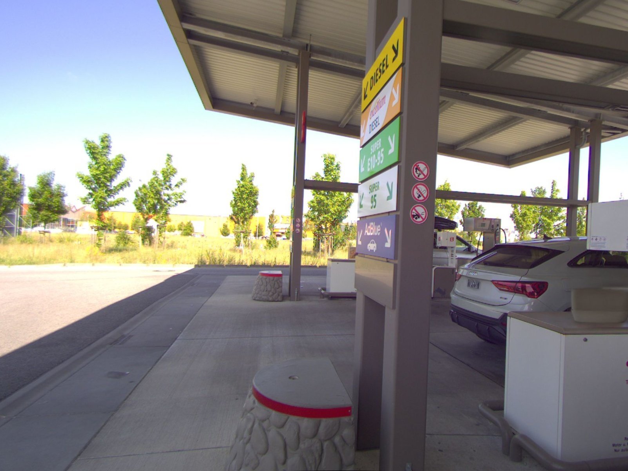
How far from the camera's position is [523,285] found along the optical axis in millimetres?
3970

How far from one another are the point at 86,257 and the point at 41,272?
5260 mm

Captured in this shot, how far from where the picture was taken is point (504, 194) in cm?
963

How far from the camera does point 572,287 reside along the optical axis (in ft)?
8.44

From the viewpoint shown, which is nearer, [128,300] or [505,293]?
[505,293]

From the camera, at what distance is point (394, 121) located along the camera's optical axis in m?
2.00

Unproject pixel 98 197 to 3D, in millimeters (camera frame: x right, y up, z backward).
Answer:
(-11442, 1944, -21551)

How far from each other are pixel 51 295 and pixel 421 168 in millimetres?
8896

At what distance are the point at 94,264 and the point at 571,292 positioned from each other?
17560 millimetres

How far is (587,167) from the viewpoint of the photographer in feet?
32.9

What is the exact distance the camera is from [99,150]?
22274mm

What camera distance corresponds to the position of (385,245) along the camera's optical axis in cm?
209

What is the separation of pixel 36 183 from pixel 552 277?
33.5m

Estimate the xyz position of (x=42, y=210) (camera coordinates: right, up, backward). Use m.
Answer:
(-19.11, 1.68, -28.86)

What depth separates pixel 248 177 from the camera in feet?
81.1

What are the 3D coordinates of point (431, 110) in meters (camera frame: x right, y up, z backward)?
(0.62, 0.63, -2.00)

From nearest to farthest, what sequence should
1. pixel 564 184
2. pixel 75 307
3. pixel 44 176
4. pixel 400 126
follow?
1. pixel 400 126
2. pixel 75 307
3. pixel 564 184
4. pixel 44 176

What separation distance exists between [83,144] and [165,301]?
17.2 meters

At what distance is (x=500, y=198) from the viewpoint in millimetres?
10428

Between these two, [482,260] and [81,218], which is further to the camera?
[81,218]

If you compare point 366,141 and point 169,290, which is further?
point 169,290

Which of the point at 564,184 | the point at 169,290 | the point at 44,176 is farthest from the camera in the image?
the point at 44,176

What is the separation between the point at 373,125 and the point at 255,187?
72.5 ft
